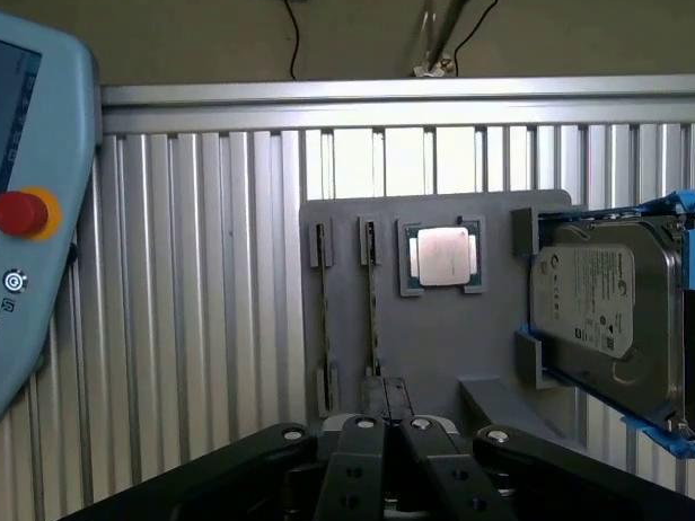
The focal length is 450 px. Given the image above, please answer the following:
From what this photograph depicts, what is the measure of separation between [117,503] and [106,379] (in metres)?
0.32

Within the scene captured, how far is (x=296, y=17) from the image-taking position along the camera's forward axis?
3.795 feet

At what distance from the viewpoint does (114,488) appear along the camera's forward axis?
1.152 ft

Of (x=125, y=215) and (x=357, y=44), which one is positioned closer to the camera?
(x=125, y=215)

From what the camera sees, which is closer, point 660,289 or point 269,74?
point 660,289

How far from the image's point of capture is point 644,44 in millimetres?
1164

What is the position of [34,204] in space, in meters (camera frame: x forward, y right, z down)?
(0.286, -0.205, -0.036)

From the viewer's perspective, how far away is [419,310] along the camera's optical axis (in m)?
0.34

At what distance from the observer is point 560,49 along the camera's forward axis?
3.807ft

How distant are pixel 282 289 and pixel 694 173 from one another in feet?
1.10

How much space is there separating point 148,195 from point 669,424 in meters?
0.36

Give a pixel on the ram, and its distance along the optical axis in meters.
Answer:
[375, 314], 0.335 meters

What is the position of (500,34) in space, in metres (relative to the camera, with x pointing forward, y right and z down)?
(1.158, 0.401, -0.593)

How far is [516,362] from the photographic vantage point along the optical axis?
341mm

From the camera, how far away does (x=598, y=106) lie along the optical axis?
0.34 metres

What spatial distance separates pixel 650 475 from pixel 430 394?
7.61 inches

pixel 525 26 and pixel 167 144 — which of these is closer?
pixel 167 144

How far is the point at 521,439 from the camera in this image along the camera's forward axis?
0.332 feet

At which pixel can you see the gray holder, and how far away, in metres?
[437, 349], 0.341 metres
